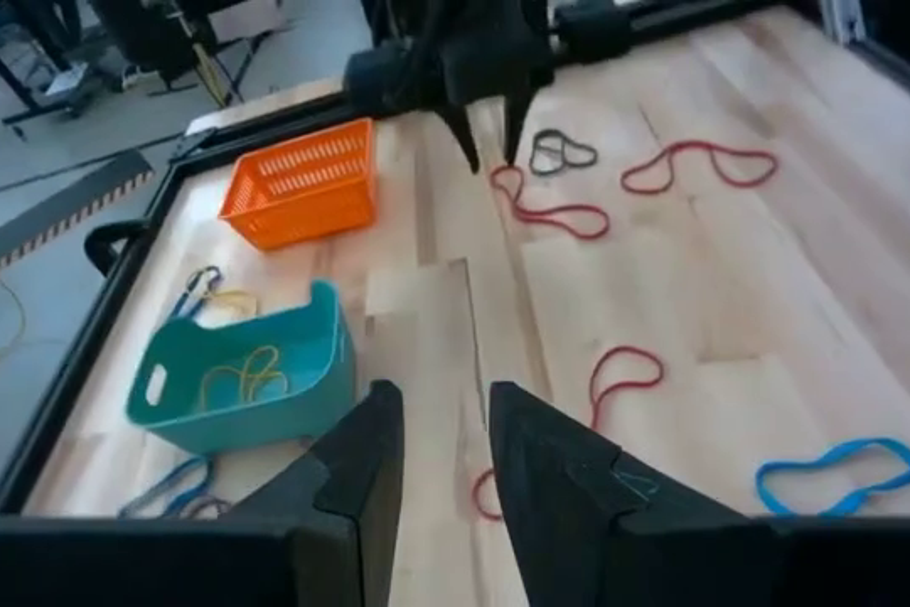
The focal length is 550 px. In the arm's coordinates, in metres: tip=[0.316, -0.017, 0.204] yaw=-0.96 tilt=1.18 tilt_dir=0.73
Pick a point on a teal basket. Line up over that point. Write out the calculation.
Teal basket: pixel (230, 424)
Going straight down, the gripper lands: below the picture
Offset right in the picture ≈ -0.171 m
Offset up in the picture ≈ 0.136 m
Picture right, in the arm's axes = (cos(yaw), sin(yaw)) = (cos(-0.96), sin(-0.96)) = (0.574, -0.819)
Picture up, in the arm's axes = (-sin(yaw), cos(yaw)) = (0.819, 0.574)
Move = offset right · picture right + offset up · picture up = -0.171 · (0.574, -0.819) + 0.136 · (0.819, 0.574) = (0.013, 0.218) m
Goal = tip + move = (0.316, -0.017) + (0.013, 0.218) = (0.329, 0.201) m
Length of the move = √(0.013² + 0.218²) = 0.218 m
Lined up before moving (within 0.02 m)? 0.218 ≥ 0.02, so no
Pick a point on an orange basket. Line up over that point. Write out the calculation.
Orange basket: pixel (285, 204)
Going straight down, the gripper lands: below the picture
Offset right in the picture ≈ -0.161 m
Offset up in the picture ≈ 0.364 m
Picture right, in the arm's axes = (cos(yaw), sin(yaw)) = (cos(-0.96), sin(-0.96)) = (0.574, -0.819)
Picture up, in the arm's axes = (-sin(yaw), cos(yaw)) = (0.819, 0.574)
Move = offset right · picture right + offset up · picture up = -0.161 · (0.574, -0.819) + 0.364 · (0.819, 0.574) = (0.206, 0.341) m
Goal = tip + move = (0.316, -0.017) + (0.206, 0.341) = (0.522, 0.324) m
Length of the move = √(0.206² + 0.341²) = 0.398 m
Lined up before moving (within 0.02 m)? 0.398 ≥ 0.02, so no
